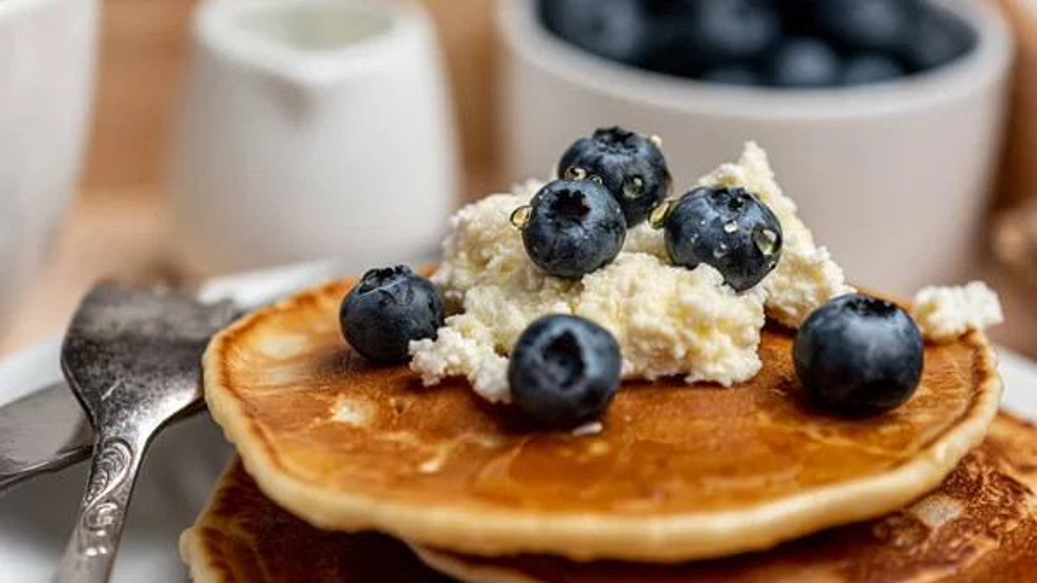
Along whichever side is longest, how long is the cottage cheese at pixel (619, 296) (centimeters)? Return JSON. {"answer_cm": 5.6}
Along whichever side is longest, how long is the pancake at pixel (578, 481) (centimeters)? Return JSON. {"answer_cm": 8.8}
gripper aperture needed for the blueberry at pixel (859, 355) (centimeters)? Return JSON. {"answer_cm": 1.6}
